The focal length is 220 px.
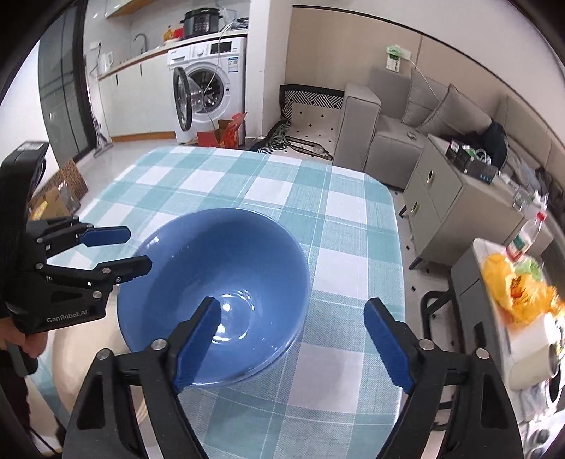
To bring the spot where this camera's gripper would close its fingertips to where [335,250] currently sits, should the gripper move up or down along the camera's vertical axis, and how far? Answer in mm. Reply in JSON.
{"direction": "up", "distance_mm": 28}

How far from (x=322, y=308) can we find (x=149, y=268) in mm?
199

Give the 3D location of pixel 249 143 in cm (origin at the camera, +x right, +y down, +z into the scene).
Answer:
(-31.0, -72.7, 141.4)

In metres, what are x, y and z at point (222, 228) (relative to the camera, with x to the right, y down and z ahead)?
(-0.073, -0.017, 0.220)

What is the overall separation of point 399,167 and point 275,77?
1.07 metres

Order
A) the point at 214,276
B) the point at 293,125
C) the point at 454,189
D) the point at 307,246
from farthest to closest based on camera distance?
the point at 293,125
the point at 454,189
the point at 307,246
the point at 214,276

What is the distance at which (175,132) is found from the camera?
1.39m

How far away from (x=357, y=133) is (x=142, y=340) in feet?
3.92

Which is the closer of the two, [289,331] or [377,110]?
[289,331]

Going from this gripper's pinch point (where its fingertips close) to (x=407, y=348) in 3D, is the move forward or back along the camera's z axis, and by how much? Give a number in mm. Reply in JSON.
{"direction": "back", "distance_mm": 62}

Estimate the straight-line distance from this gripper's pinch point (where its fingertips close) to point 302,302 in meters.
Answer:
0.02

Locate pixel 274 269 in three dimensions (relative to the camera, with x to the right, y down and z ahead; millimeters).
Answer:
(-17, 24, 207)

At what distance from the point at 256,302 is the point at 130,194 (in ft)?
1.30

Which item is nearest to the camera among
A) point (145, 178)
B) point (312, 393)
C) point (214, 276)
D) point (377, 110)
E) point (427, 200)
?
point (312, 393)

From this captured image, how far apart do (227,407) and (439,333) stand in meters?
0.82

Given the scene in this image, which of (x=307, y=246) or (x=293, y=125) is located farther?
(x=293, y=125)

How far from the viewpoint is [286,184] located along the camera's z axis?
0.42m

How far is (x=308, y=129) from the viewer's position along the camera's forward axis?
5.653ft

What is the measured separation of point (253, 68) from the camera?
1004mm

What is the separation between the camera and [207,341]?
0.281 feet

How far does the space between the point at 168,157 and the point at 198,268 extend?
431mm

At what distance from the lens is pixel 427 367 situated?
2.19 inches

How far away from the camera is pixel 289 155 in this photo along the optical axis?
1.38 meters

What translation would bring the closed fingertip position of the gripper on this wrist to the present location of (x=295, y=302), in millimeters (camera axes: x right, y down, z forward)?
(1, 8, 36)

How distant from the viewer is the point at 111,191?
0.38m

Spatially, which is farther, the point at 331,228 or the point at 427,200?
the point at 427,200

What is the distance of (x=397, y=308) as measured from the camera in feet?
0.86
